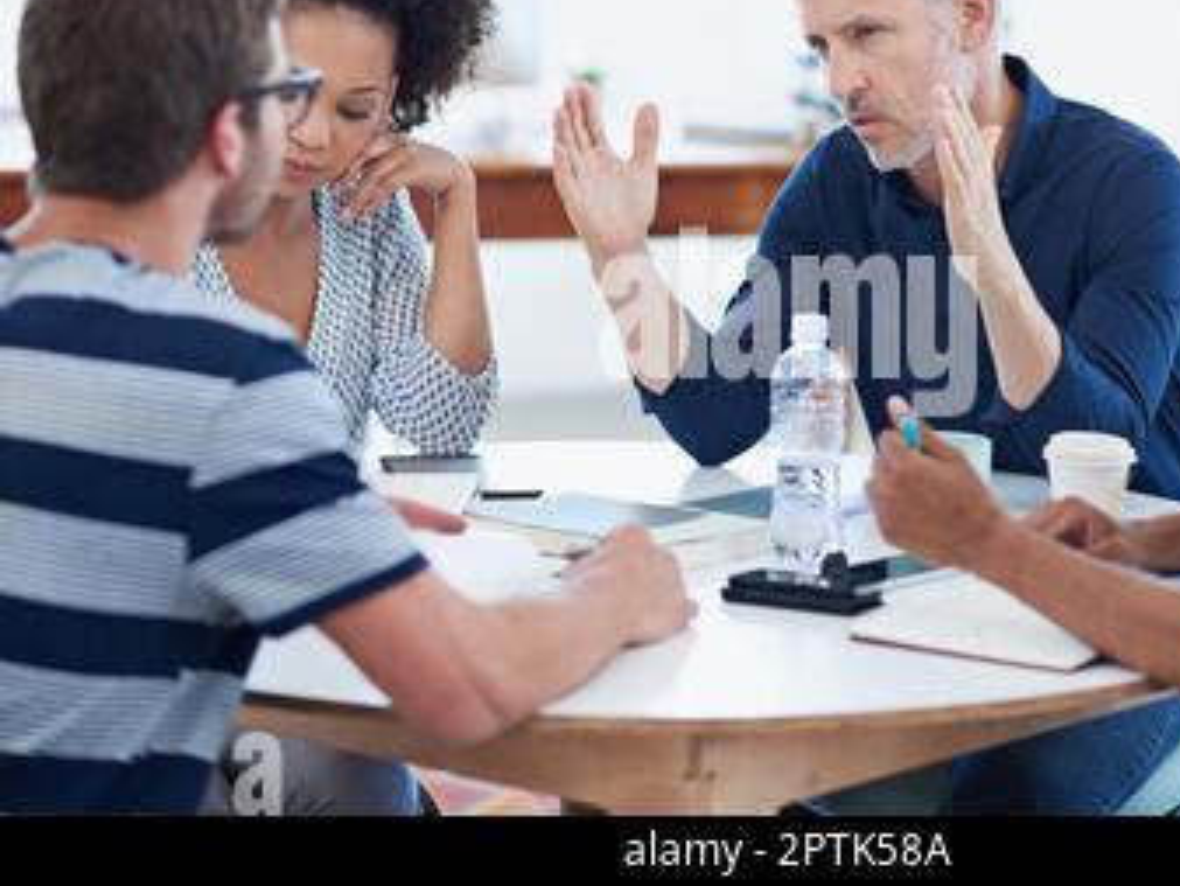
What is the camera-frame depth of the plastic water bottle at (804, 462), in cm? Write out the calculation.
Opposite edges: (808, 314), (808, 577)
Real size parallel to the image plane ≈ 27.8 cm
Size in pixels = 577 - 314 = 263 px
Focal length ≈ 2210 px
Depth = focal length * real size / size in pixels = 2210 * 27.8 / 263 = 233.6 cm
